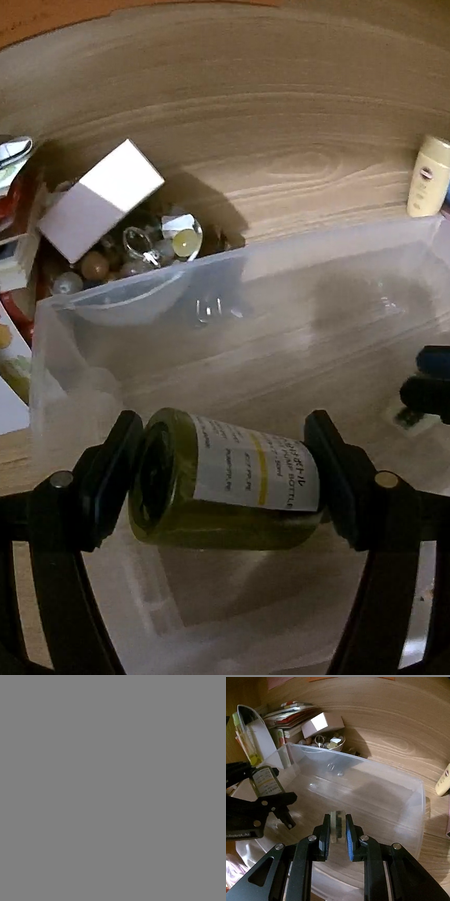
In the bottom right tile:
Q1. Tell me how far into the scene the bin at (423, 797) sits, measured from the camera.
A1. 9.8 centimeters or so.

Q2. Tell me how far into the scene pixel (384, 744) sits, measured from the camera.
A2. 22.1 centimeters or so.

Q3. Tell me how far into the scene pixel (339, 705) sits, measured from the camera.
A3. 19.5 centimeters or so.

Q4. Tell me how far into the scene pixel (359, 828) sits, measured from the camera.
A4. 9.3 centimeters or so.

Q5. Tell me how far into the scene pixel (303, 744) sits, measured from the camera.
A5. 22.0 centimeters or so.

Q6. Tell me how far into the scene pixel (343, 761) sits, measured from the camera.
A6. 16.0 centimeters or so.

